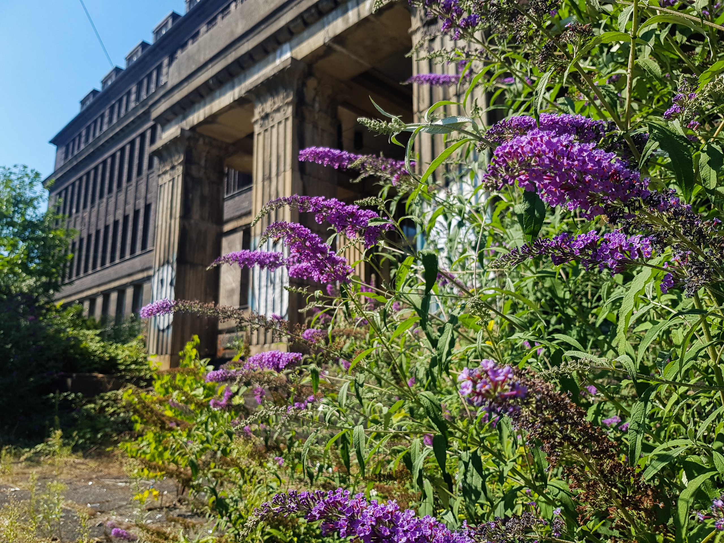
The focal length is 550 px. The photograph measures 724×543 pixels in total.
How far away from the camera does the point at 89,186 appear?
1156 inches

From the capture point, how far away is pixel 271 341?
7.80 meters

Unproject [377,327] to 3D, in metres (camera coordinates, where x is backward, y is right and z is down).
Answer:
(-2.13, 0.06, 0.22)

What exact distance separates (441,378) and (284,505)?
94 centimetres

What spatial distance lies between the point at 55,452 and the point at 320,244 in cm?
562

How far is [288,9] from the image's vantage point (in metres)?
8.76

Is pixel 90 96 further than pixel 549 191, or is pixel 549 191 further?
pixel 90 96

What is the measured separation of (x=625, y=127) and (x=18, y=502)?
4269 mm

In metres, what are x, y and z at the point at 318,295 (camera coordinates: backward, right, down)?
(-2.27, -0.18, 0.10)

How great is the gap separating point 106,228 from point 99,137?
5142 mm

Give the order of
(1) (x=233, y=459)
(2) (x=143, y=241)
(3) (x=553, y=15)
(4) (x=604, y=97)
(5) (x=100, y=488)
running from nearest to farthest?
(4) (x=604, y=97) → (3) (x=553, y=15) → (1) (x=233, y=459) → (5) (x=100, y=488) → (2) (x=143, y=241)

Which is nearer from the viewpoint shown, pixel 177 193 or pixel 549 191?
pixel 549 191

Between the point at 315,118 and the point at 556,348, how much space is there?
7898mm

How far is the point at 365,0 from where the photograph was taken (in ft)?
25.1

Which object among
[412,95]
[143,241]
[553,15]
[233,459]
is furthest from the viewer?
[143,241]

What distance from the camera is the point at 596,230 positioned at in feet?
8.00

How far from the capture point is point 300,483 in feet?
10.6

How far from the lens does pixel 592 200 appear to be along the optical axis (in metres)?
1.20

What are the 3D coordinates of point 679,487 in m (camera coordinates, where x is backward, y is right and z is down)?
(-1.55, 0.89, 0.61)

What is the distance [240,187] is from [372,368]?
56.9ft

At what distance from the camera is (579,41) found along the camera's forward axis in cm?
158

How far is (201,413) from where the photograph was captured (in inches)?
149

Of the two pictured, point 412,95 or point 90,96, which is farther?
point 90,96
